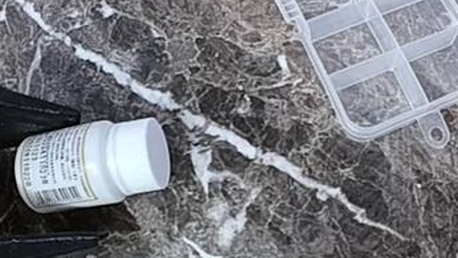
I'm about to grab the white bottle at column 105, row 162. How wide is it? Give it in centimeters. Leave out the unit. 3.1
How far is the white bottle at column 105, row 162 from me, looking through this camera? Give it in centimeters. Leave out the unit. 16.5
